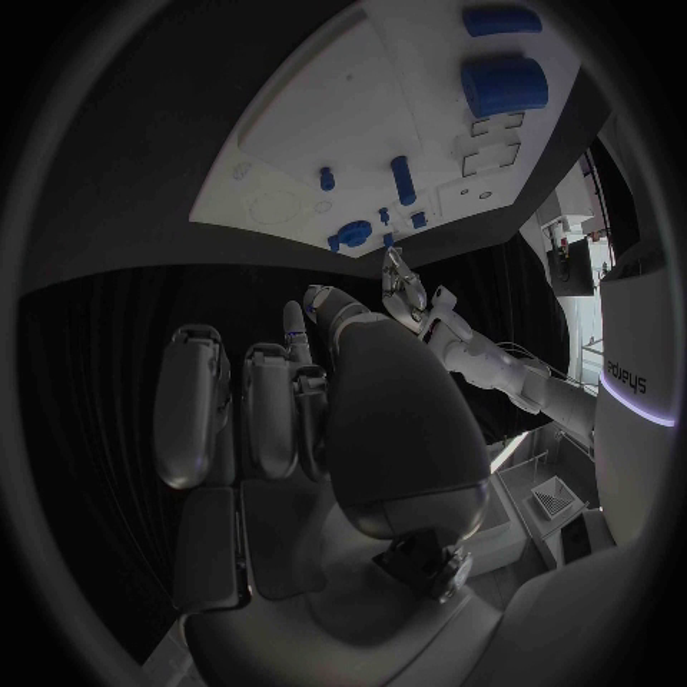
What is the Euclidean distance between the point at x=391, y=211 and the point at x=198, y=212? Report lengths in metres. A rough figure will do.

about 0.27 meters

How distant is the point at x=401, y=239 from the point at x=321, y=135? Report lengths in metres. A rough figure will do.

about 0.36 meters

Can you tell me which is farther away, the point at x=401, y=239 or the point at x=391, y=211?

the point at x=401, y=239

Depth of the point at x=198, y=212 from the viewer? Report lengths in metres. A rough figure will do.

about 0.16 meters

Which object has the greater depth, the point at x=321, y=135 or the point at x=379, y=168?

the point at x=379, y=168

